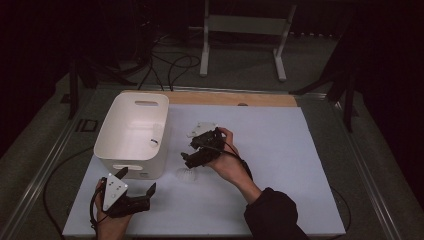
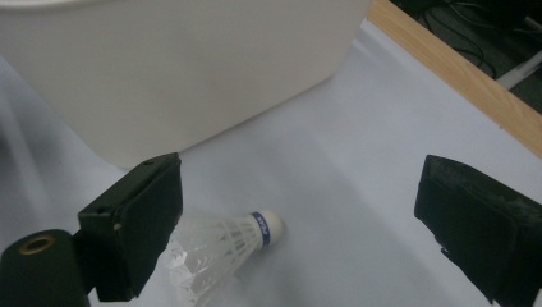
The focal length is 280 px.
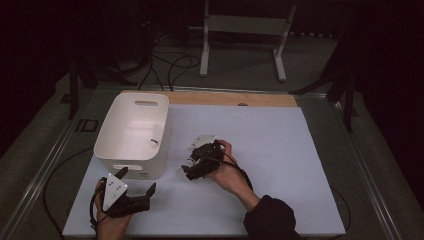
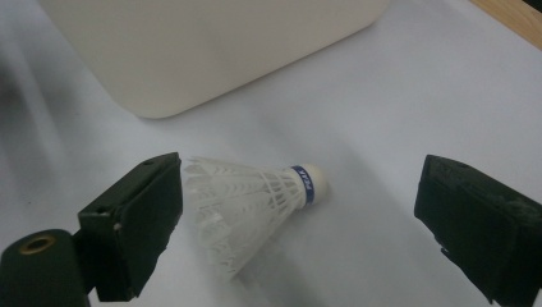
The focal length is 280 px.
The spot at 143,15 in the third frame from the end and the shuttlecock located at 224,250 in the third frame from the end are 125 mm apart.
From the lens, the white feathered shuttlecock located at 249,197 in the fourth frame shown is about 130 mm away.
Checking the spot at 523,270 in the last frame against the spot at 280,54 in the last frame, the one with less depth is the spot at 523,270 in the last frame.
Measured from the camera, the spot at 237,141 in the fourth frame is 197 mm away.
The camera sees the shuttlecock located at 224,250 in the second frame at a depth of 161 mm.
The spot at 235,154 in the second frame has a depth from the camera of 241 mm.
